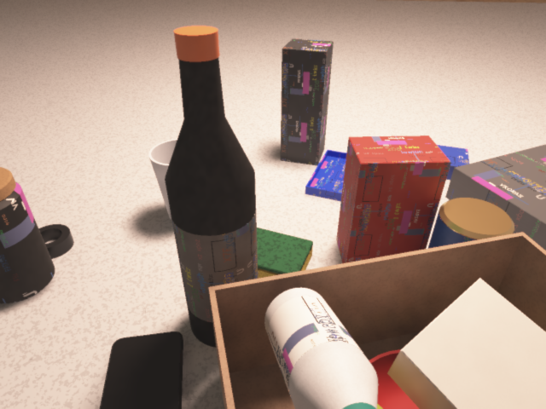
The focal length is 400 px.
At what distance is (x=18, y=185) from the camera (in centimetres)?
43.9

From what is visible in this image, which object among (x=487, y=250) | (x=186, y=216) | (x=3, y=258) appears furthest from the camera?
(x=3, y=258)

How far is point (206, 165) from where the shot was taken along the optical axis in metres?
0.305

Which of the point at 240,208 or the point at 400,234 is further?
the point at 400,234

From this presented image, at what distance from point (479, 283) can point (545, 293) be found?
13.4 centimetres

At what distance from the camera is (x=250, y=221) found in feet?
1.142

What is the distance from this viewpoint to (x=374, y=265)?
13.87 inches

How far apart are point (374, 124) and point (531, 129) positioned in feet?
1.095

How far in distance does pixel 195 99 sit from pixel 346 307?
230 mm

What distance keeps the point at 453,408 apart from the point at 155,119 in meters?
0.823

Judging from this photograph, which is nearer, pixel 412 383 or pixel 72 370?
pixel 412 383

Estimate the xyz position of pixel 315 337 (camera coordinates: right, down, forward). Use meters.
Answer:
(0.027, 0.084, 0.254)

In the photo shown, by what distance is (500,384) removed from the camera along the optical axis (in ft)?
0.800

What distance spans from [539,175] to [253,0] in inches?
84.57

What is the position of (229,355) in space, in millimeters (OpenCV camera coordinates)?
(-41, 141, 374)

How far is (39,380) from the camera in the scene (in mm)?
387

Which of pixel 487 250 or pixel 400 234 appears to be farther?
pixel 400 234

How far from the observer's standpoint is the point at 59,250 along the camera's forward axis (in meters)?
0.527

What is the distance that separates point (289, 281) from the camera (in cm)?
33.8

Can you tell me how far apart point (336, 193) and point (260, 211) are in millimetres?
124

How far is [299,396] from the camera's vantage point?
9.15 inches

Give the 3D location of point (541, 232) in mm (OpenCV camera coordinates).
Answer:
(340, 35, 509)

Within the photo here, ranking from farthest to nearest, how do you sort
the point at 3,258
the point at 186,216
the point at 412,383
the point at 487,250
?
the point at 3,258 > the point at 487,250 > the point at 186,216 > the point at 412,383
